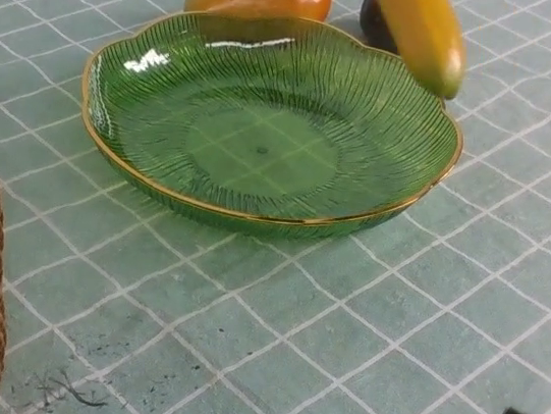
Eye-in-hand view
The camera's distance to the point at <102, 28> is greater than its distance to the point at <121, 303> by twenty-four centimetres.
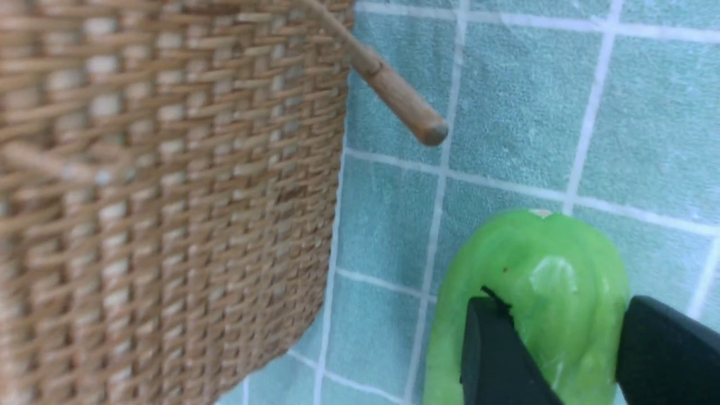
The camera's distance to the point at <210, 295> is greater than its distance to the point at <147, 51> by four centimetres.
